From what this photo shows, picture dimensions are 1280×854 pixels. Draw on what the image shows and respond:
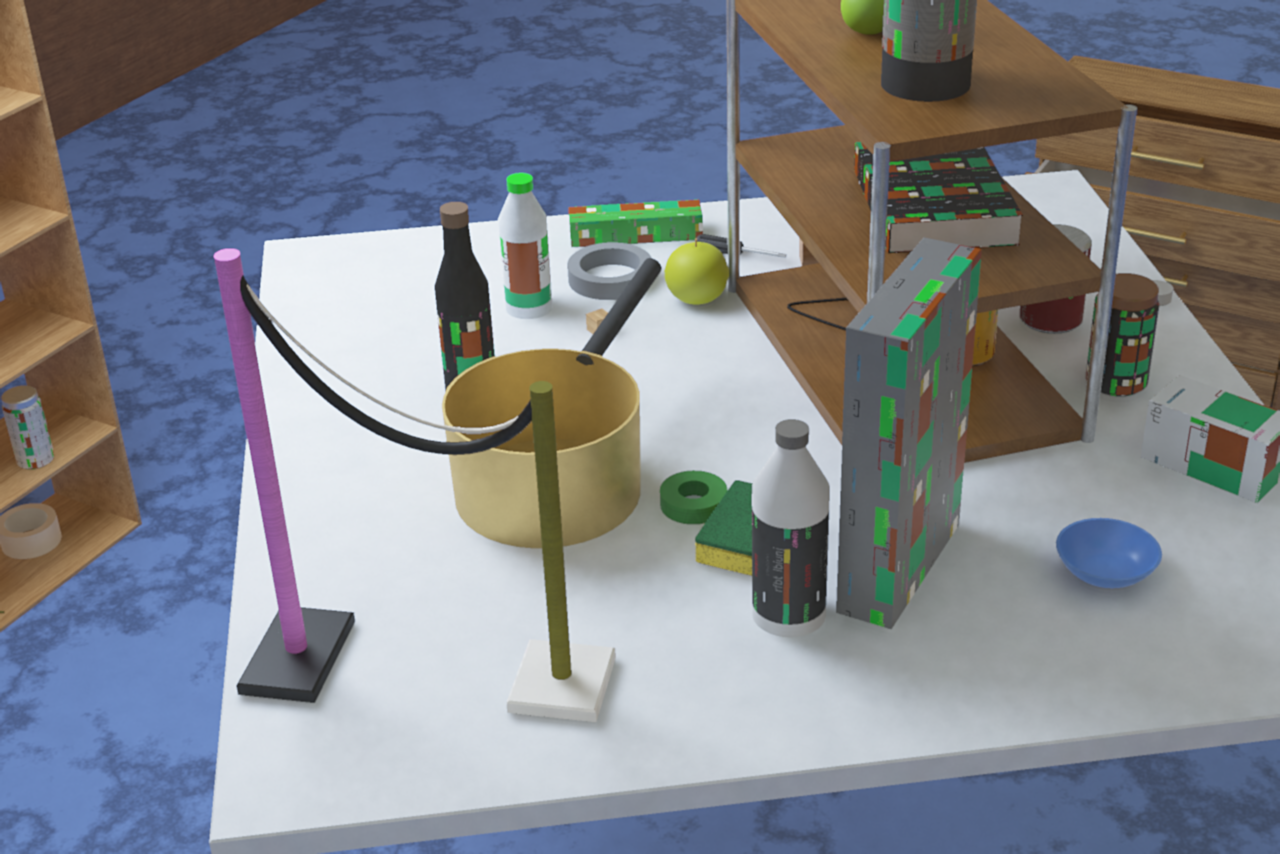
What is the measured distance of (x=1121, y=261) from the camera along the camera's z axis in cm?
224.8

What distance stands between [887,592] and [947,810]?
1.134 m

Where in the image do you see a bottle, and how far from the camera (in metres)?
(790, 537), 1.598 metres

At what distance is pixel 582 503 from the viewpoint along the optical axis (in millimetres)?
1766

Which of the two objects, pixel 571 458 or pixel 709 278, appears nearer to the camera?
pixel 571 458

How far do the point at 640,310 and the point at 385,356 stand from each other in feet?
1.030

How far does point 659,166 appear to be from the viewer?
15.033 feet

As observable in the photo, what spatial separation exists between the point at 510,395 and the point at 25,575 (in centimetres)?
165.1

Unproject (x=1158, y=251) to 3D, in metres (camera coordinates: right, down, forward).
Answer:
(0.953, -0.323, 3.301)

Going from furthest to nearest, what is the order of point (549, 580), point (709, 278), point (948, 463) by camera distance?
point (709, 278)
point (948, 463)
point (549, 580)

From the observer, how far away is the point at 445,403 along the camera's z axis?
180.9 centimetres

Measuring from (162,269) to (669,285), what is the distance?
92.13 inches

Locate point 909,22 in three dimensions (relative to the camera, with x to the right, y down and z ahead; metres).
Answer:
(0.255, -0.383, 1.702)

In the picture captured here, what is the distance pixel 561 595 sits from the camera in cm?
154.8

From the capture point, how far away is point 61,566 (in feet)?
10.606

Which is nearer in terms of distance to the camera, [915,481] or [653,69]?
[915,481]

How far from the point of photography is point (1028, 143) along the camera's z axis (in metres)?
4.629

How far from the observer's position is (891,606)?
165.0 centimetres
